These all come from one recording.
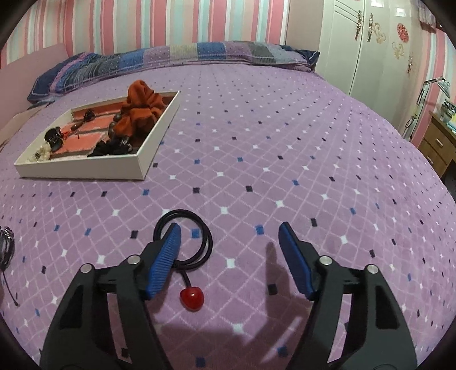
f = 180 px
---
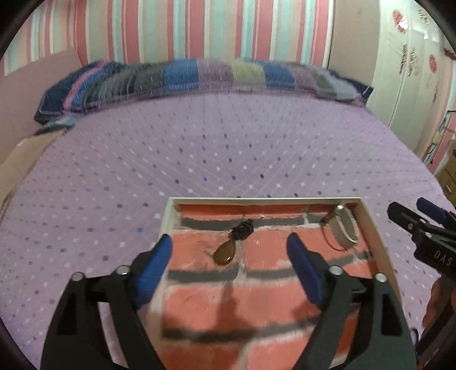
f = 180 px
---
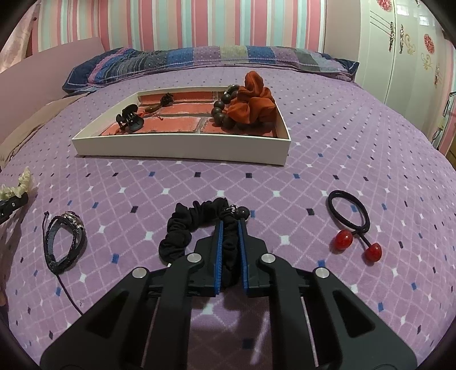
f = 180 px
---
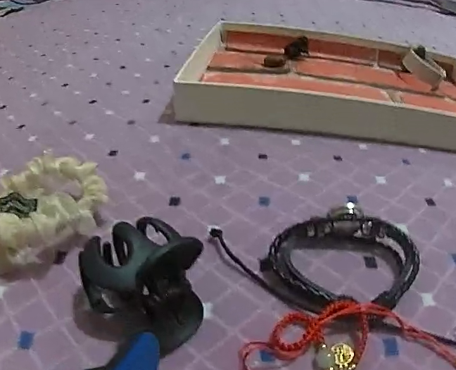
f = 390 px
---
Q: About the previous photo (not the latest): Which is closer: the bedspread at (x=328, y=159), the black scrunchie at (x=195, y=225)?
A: The black scrunchie.
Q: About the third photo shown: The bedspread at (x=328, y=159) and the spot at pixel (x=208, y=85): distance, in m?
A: 0.433 m.
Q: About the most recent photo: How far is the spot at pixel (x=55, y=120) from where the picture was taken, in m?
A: 0.328 m.
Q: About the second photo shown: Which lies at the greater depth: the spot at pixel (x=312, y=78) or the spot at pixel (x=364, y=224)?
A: The spot at pixel (x=312, y=78).
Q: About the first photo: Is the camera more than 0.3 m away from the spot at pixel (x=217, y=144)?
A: No.
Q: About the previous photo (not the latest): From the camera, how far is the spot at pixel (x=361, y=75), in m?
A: 0.839 m.
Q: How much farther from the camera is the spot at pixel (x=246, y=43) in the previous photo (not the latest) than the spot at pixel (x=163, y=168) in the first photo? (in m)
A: 1.065 m.
